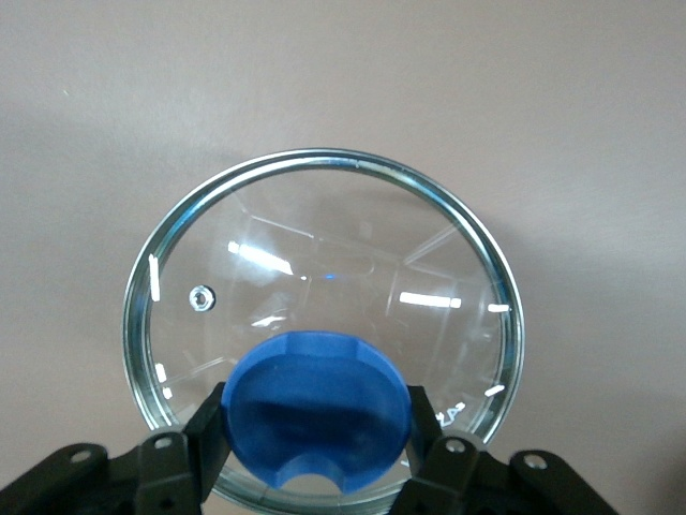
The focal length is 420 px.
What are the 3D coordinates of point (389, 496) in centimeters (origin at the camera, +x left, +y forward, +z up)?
(-2.2, 20.6, -11.7)

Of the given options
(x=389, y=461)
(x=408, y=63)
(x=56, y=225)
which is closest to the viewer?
(x=389, y=461)

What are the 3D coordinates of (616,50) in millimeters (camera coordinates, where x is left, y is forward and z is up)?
(-172, 263, 135)

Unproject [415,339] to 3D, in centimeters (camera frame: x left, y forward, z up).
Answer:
(-4.6, 27.8, -5.2)

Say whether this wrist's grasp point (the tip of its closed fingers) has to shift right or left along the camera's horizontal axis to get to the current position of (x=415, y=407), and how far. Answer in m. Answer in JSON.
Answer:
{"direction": "right", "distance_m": 0.034}

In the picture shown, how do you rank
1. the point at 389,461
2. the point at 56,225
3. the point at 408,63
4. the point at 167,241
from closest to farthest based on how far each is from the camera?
the point at 389,461 < the point at 167,241 < the point at 408,63 < the point at 56,225

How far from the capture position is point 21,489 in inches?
3.60

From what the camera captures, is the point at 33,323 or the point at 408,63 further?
the point at 33,323

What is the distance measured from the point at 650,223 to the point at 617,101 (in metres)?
0.085

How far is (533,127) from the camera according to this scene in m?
0.271

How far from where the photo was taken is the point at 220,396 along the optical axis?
0.143m

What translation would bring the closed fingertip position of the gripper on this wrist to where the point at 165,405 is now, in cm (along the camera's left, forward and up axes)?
(7.2, 2.3, -0.3)

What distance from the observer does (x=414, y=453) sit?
0.440 feet

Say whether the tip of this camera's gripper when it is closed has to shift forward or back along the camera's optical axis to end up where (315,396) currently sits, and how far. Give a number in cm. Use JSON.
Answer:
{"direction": "back", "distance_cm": 3.2}

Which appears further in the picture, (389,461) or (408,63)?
(408,63)

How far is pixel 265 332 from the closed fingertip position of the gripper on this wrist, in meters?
0.129

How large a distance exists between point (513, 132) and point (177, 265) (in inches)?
9.32

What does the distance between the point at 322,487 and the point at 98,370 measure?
0.650 ft

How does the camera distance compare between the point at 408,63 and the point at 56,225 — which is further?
the point at 56,225

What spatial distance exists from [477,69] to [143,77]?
0.712ft

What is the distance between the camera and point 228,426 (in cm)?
13.2

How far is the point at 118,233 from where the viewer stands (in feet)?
0.938

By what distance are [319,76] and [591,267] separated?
0.737 ft

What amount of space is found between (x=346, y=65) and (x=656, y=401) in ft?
1.062

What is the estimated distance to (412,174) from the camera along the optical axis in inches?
6.68

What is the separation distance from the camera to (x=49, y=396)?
307 mm

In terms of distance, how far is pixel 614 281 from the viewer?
287mm
